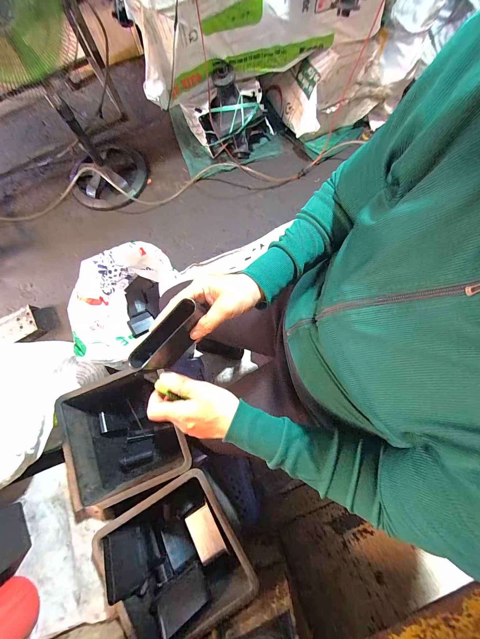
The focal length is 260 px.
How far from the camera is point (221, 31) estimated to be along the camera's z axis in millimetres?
918

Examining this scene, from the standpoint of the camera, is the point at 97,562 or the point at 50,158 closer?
the point at 97,562

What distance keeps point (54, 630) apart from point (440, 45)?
9.206ft

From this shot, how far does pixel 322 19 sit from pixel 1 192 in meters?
1.702

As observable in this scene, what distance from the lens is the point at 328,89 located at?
1.131 metres

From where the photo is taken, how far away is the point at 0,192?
54.48 inches

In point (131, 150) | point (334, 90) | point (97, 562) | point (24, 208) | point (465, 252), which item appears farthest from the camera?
point (131, 150)

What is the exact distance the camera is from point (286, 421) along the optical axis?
0.345 meters

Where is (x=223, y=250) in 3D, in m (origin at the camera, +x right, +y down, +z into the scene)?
(-0.078, -0.334, 1.234)

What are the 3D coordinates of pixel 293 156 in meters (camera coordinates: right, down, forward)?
(0.287, -0.868, 1.363)

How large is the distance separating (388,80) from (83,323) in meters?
1.749

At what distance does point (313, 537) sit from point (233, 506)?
22.5 cm

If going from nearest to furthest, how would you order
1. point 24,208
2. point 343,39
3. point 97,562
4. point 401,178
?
point 401,178 < point 97,562 < point 343,39 < point 24,208

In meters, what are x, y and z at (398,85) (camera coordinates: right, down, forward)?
(0.813, -1.198, 1.312)

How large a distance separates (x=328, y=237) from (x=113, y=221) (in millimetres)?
1264

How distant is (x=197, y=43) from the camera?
37.20 inches

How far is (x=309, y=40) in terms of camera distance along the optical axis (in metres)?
1.033

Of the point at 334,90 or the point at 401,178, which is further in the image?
the point at 334,90

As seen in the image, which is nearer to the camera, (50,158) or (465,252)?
(465,252)

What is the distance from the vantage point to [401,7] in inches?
40.13

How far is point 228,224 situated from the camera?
127.2 cm

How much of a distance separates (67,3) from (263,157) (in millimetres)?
926

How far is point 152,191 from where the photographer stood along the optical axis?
131.0 cm
